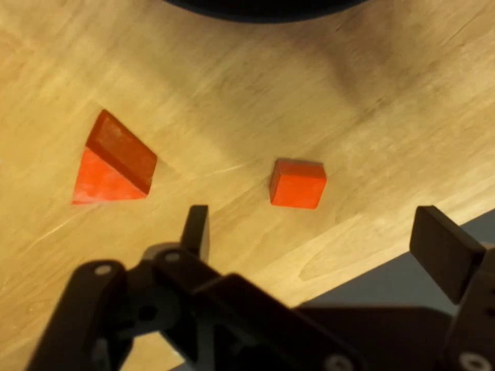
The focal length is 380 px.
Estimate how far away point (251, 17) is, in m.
0.135
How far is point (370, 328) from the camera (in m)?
0.088
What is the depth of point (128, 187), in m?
0.216
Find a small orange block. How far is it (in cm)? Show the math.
Pixel: (297, 186)
Edges: (295, 207), (300, 160)
Span in pixels = √((300 − 295)² + (207 − 160)²) = 47 px
Physical span ≈ 3.3 cm
Distance = focal length × physical span ÷ span in pixels = 380 × 3.3 ÷ 47 = 26.7 cm
